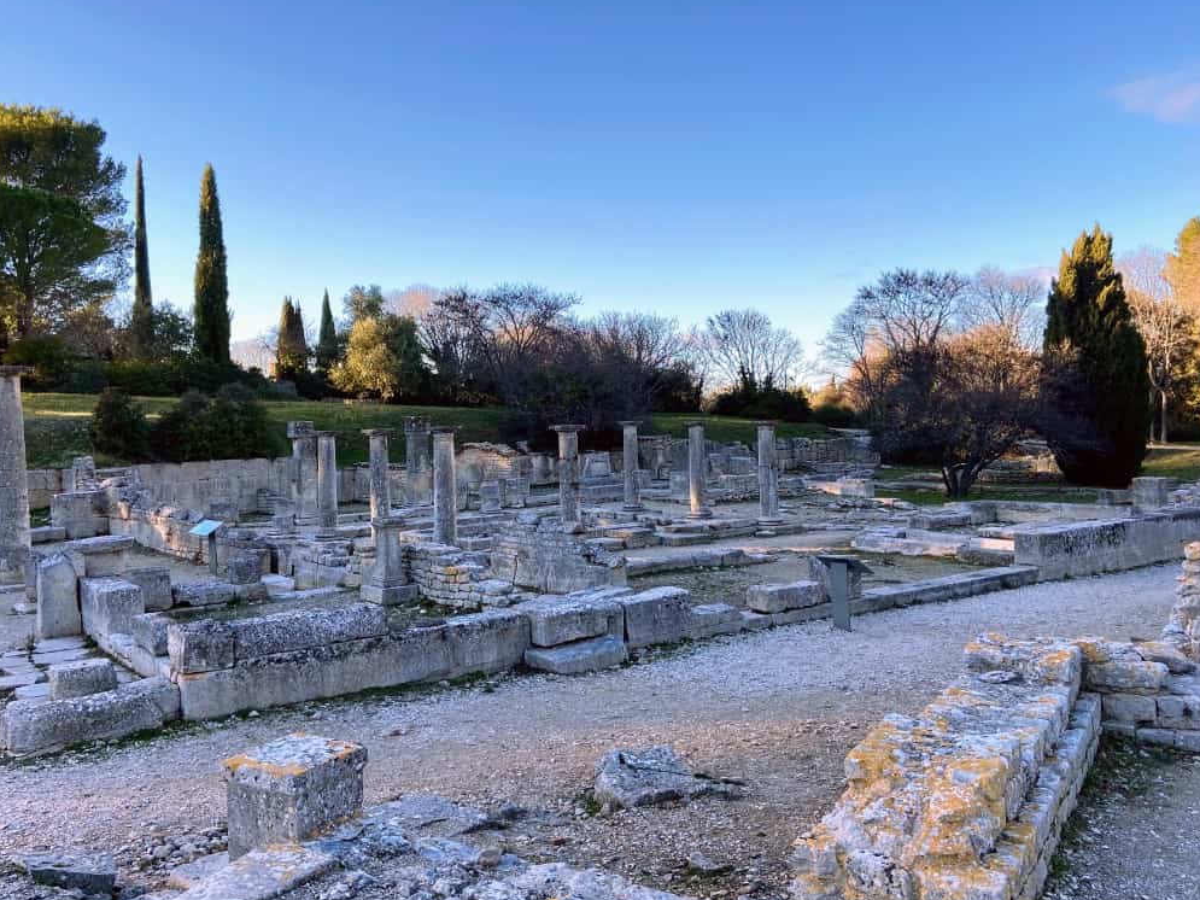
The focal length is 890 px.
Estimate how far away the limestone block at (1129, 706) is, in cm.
635.5
